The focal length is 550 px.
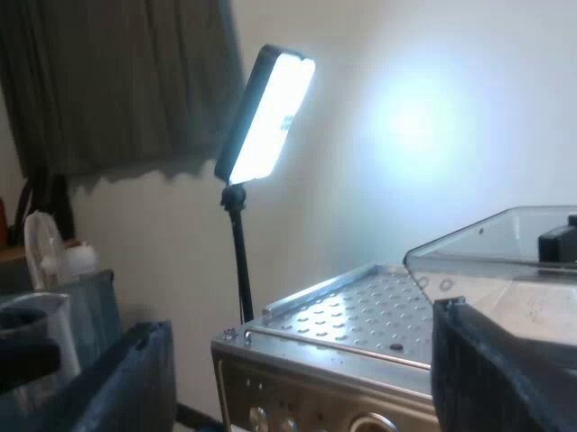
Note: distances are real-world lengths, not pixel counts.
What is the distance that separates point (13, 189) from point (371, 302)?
2.900 meters

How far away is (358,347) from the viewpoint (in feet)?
1.033

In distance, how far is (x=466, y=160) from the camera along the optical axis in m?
1.260

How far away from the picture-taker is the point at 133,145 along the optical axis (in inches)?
81.37

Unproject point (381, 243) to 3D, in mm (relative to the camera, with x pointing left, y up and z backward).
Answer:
(-244, -71, -1440)

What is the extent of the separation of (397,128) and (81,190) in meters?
1.582

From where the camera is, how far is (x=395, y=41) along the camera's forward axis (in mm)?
1348

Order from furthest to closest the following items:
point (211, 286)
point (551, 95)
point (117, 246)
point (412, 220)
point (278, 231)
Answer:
point (117, 246)
point (211, 286)
point (278, 231)
point (412, 220)
point (551, 95)

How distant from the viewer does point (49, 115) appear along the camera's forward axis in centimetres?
245.6

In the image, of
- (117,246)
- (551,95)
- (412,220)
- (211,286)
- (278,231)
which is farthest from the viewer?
(117,246)

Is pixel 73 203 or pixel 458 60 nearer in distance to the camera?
pixel 458 60

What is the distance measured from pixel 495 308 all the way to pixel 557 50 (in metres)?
0.999

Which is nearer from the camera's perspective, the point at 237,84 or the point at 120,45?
the point at 237,84

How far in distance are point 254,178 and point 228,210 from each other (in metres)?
0.103

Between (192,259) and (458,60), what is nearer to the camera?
(458,60)

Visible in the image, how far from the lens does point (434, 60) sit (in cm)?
128.5

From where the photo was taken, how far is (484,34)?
47.38 inches

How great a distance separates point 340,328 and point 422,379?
0.334ft

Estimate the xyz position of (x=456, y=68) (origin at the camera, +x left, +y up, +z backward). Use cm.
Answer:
(-37.8, 33.4, -125.3)

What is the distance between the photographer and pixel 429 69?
4.253 feet

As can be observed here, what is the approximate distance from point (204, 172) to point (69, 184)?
95.5cm

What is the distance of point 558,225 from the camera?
0.377m

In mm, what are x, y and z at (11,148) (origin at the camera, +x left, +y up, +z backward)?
(1403, 343, -2846)
